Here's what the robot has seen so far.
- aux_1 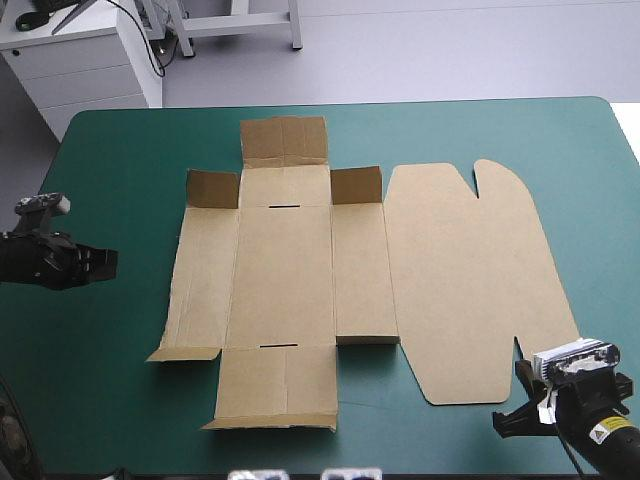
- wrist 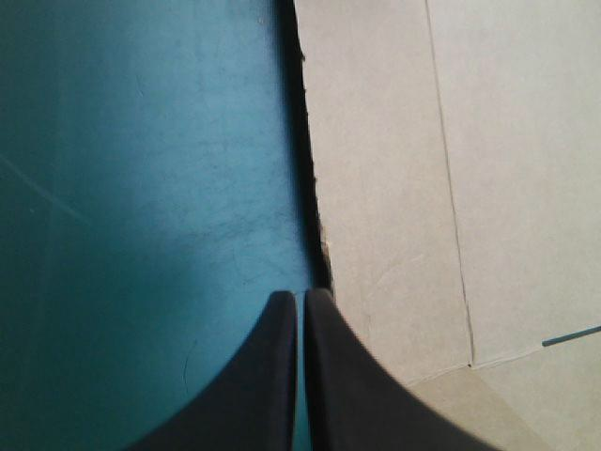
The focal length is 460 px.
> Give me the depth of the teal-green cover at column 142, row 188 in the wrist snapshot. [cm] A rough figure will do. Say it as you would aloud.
Twenty-three centimetres.
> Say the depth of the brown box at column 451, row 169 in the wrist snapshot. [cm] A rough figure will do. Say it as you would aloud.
Twenty-nine centimetres.
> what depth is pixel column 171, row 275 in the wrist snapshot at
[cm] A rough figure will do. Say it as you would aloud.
Twenty-three centimetres.
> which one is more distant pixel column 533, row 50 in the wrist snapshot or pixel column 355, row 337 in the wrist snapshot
Pixel column 533, row 50 in the wrist snapshot.
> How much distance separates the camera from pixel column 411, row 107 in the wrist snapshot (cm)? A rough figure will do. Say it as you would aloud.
Twenty-eight centimetres.
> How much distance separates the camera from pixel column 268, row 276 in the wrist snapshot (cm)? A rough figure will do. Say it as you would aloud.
Twenty-five centimetres.
